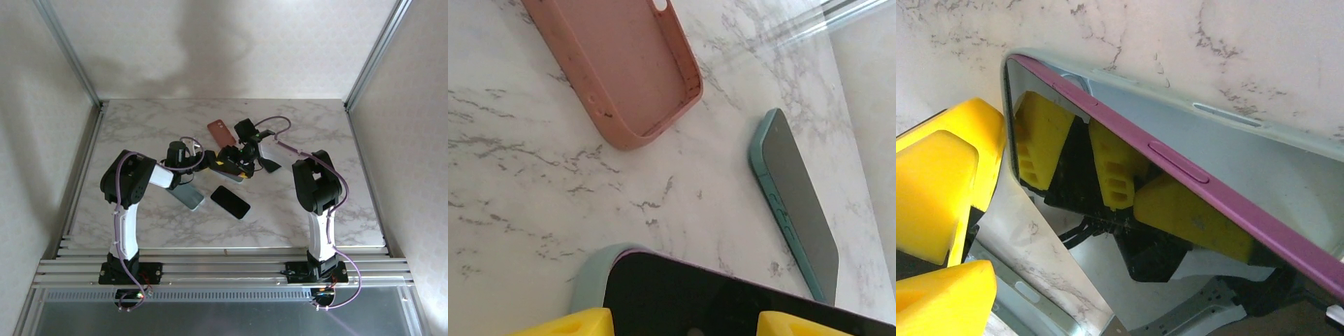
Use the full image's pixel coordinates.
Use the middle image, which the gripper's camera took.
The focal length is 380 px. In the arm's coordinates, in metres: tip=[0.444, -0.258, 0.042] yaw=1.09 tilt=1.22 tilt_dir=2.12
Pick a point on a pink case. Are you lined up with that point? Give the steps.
Pink case: pixel (616, 58)
Spot straight below the gripper: (637, 334)
Error right in the picture ≈ -0.011 m
Error up in the picture ≈ 0.098 m
Picture right, in the arm's axes = (cos(yaw), sin(yaw)) = (cos(1.09), sin(1.09)) = (0.462, 0.887)
Picture up, in the arm's axes = (-sin(yaw), cos(yaw)) = (-0.887, 0.462)
Move = error right * picture right + error up * picture up = -0.011 * (0.462, 0.887) + 0.098 * (-0.887, 0.462) = (-0.092, 0.036) m
Target = tip + move = (0.444, -0.258) + (-0.092, 0.036) = (0.352, -0.222) m
Length of the move = sqrt((-0.092)^2 + 0.036^2) = 0.099 m
Lined up (within 0.02 m)? 0.099 >= 0.02, so no
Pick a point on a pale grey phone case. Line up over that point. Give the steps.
Pale grey phone case: pixel (588, 277)
Spot straight below the gripper: (637, 334)
Error right in the picture ≈ -0.012 m
Error up in the picture ≈ 0.015 m
Picture right, in the arm's axes = (cos(yaw), sin(yaw)) = (cos(1.09), sin(1.09)) = (0.462, 0.887)
Picture up, in the arm's axes = (-sin(yaw), cos(yaw)) = (-0.887, 0.462)
Move = error right * picture right + error up * picture up = -0.012 * (0.462, 0.887) + 0.015 * (-0.887, 0.462) = (-0.019, -0.004) m
Target = tip + move = (0.444, -0.258) + (-0.019, -0.004) = (0.425, -0.262) m
Length of the move = sqrt((-0.019)^2 + (-0.004)^2) = 0.019 m
Lined up to begin with (within 0.02 m)? 0.019 < 0.02, so yes
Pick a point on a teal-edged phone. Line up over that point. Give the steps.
Teal-edged phone: pixel (794, 209)
Spot straight below the gripper: (637, 334)
Error right in the picture ≈ 0.146 m
Error up in the picture ≈ 0.093 m
Picture right, in the arm's axes = (cos(yaw), sin(yaw)) = (cos(1.09), sin(1.09)) = (0.462, 0.887)
Picture up, in the arm's axes = (-sin(yaw), cos(yaw)) = (-0.887, 0.462)
Move = error right * picture right + error up * picture up = 0.146 * (0.462, 0.887) + 0.093 * (-0.887, 0.462) = (-0.015, 0.172) m
Target = tip + move = (0.444, -0.258) + (-0.015, 0.172) = (0.429, -0.086) m
Length of the move = sqrt((-0.015)^2 + 0.172^2) = 0.173 m
Lined up to begin with (within 0.02 m)? 0.173 >= 0.02, so no
